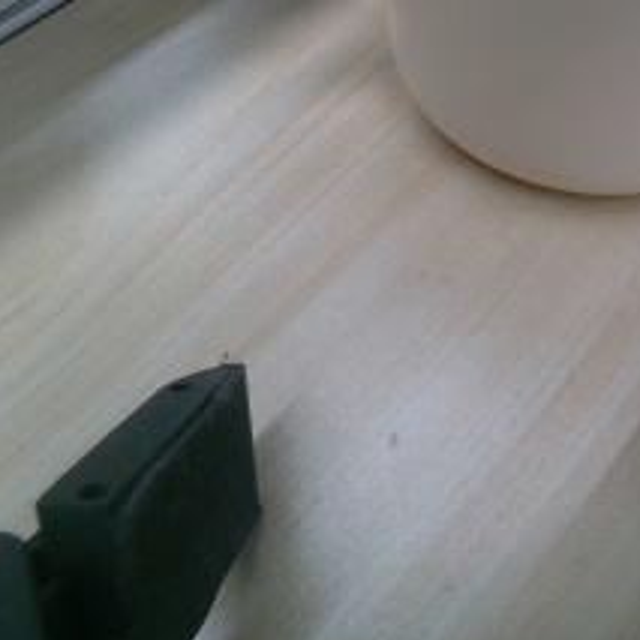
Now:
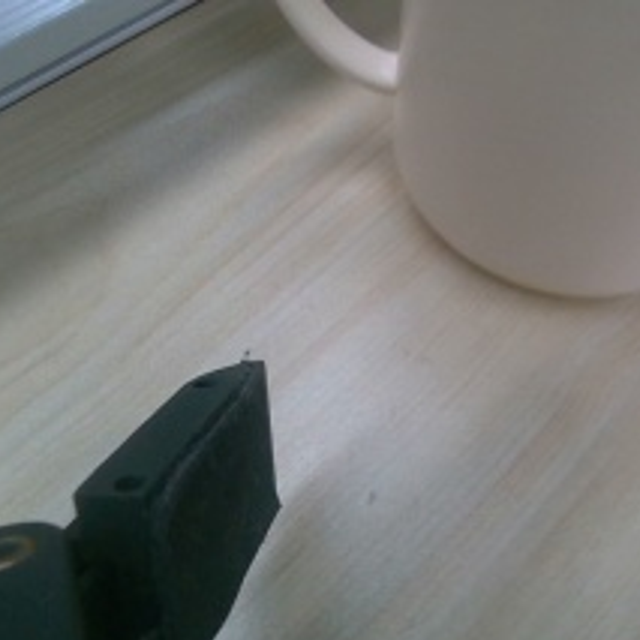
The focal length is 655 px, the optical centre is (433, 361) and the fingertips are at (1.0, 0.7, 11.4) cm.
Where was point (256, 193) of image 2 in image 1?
[245, 123]
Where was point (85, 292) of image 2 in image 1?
[59, 240]
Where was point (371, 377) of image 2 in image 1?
[385, 304]
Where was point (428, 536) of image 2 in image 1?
[464, 479]
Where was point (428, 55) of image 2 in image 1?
out of view
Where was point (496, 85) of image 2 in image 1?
out of view
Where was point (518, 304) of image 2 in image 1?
[553, 210]
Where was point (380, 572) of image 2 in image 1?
[407, 524]
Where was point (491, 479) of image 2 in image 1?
[535, 408]
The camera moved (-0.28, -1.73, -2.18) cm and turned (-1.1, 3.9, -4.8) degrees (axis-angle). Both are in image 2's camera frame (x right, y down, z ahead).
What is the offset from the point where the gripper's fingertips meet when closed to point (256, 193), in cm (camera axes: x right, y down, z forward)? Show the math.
Match in image 1: (245, 123)
Lens distortion: small
With the camera's turn undone = (245, 123) rotated by (1.1, -3.9, 4.8) degrees = (216, 86)
Shift in y = 86 − 193 = -107 px
Pixels from centre = 86 − 361 = -275 px
Depth = (focal length × move down − pixels from centre × move ahead) / shift = (655 × (-1.73) − (-275) × (-2.18)) / (-107) = (-1133.15 − 599.5) / (-107) = -1732.65 / (-107) = 16.2 cm
Right of the camera = (x − centre x) × depth / focal length = (256 − 433) × 16.2 / 655 = -4.4 cm
Down from the camera = (y − centre y) × depth / focal length = (193 − 361) × 16.2 / 655 = -4.2 cm
From the fingertips = (right, down, depth) − fingertips = (-4.4, -4.2, 16.2) − (1.0, 0.7, 11.4) = (-5.4, -4.9, 4.8) cm
Between the fingers? no
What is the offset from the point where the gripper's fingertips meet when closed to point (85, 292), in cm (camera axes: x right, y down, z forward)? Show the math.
Match in image 1: (59, 240)
Lens distortion: small
With the camera's turn undone = (59, 240) rotated by (1.1, -3.9, 4.8) degrees = (8, 187)
Shift in y = 187 − 292 = -105 px
Pixels from centre = 187 − 361 = -174 px
Depth = (focal length × move down − pixels from centre × move ahead) / shift = (655 × (-1.73) − (-174) × (-2.18)) / (-105) = (-1133.15 − 379.32) / (-105) = -1512.47 / (-105) = 14.4 cm
Right of the camera = (x − centre x) × depth / focal length = (85 − 433) × 14.4 / 655 = -7.7 cm
Down from the camera = (y − centre y) × depth / focal length = (292 − 361) × 14.4 / 655 = -1.5 cm
From the fingertips = (right, down, depth) − fingertips = (-7.7, -1.5, 14.4) − (1.0, 0.7, 11.4) = (-8.7, -2.2, 3.0) cm
Between the fingers? no
